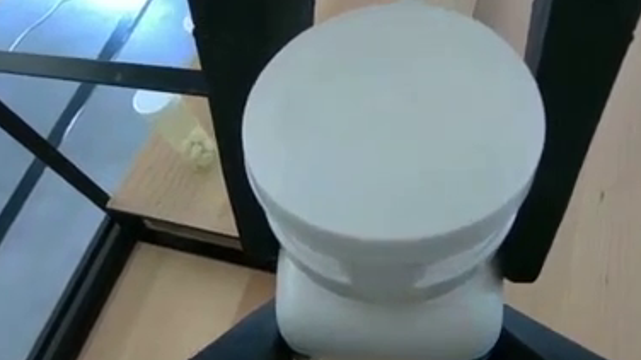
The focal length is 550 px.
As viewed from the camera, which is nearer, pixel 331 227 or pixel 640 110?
pixel 331 227

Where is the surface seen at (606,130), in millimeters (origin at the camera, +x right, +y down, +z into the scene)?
(186, -32, 356)

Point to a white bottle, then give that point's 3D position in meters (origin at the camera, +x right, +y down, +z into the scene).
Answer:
(391, 212), at (0.008, 0.004, 0.063)

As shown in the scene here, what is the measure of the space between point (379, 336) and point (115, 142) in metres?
1.742

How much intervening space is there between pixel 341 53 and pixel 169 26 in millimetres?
2045

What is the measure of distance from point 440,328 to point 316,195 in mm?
32

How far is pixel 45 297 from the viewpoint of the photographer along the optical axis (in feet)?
4.657

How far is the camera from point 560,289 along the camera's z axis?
307mm

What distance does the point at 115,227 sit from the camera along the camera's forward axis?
0.390 m

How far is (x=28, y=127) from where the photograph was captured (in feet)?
1.016

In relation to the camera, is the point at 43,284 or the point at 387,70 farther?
the point at 43,284

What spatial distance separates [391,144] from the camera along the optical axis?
0.068 m

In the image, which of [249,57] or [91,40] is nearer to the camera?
[249,57]

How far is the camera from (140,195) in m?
0.367

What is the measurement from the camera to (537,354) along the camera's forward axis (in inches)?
3.04

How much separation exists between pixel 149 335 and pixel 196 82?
219 millimetres

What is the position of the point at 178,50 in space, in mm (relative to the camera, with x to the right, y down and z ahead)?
(-470, -424, 1890)

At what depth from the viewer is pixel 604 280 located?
30.2 centimetres
